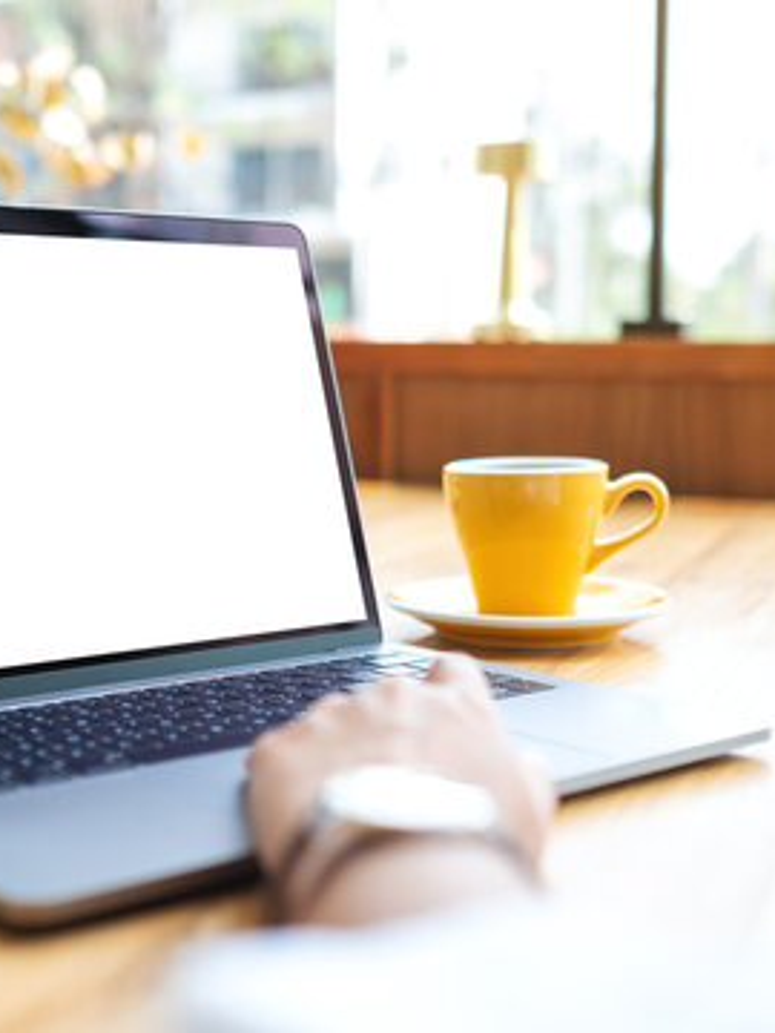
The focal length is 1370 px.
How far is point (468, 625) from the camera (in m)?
0.876
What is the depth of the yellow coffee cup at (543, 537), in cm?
88.5
